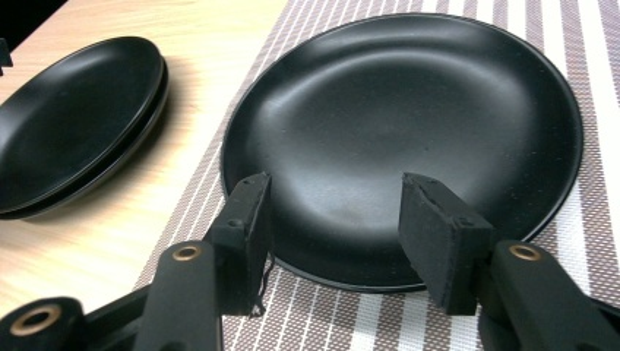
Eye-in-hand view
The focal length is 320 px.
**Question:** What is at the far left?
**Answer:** It is a small stack of black plates.

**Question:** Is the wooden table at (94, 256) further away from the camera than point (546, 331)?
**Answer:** yep

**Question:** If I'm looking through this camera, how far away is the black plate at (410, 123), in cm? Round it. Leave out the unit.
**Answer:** 21

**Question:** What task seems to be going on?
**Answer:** Handling or stacking plates

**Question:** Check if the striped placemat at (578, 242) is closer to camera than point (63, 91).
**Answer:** yep

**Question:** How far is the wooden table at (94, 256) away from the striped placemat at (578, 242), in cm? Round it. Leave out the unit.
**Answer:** 31

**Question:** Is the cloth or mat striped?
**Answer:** Yes, it is striped.

